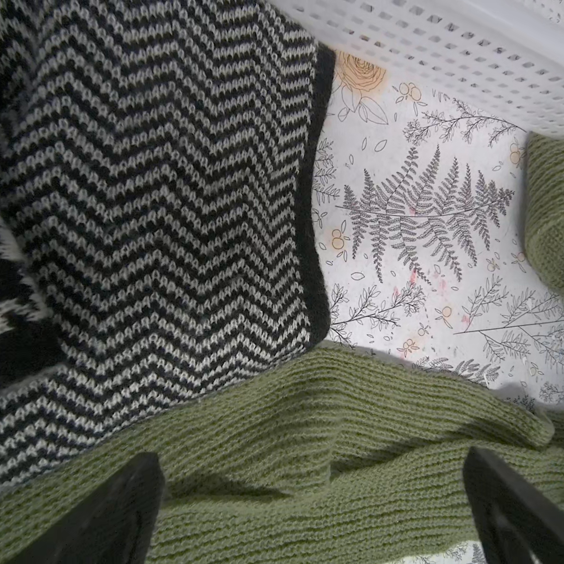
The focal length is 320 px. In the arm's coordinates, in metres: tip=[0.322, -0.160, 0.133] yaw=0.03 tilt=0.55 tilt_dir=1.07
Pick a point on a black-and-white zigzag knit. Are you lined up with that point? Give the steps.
Black-and-white zigzag knit: pixel (144, 220)
Spot straight below the gripper: (261, 376)
Error right in the image ≈ -0.057 m
Error up in the image ≈ 0.078 m
Image right, in the arm's axes = (cos(yaw), sin(yaw)) = (cos(0.03), sin(0.03)) = (1.000, 0.030)
Image up, in the arm's axes = (-sin(yaw), cos(yaw)) = (-0.030, 1.000)
Move = error right × image right + error up × image up = -0.057 × (1.000, 0.030) + 0.078 × (-0.030, 1.000) = (-0.059, 0.076) m
Goal = tip + move = (0.322, -0.160) + (-0.059, 0.076) = (0.263, -0.084) m
Length of the move = √((-0.059)² + 0.076²) = 0.096 m
Lined up (within 0.02 m)? 0.096 ≥ 0.02, so no
